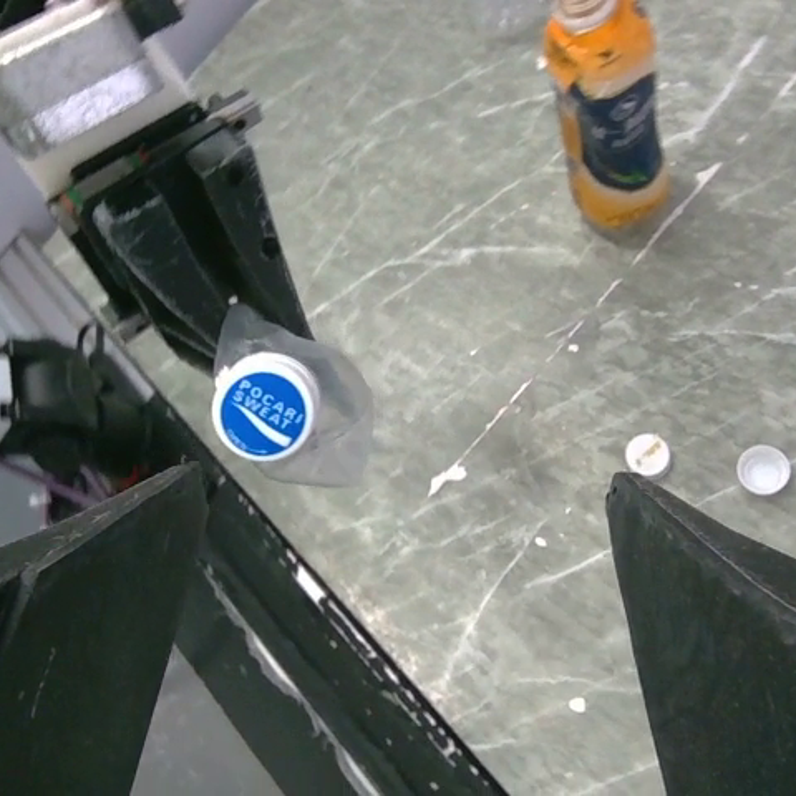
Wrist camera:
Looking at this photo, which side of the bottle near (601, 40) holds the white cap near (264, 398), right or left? left
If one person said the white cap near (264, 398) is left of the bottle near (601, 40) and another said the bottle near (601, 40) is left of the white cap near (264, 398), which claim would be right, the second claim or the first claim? the first claim
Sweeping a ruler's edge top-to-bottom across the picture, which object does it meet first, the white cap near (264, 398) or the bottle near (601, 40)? the bottle
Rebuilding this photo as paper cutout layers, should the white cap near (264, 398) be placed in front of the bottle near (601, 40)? yes
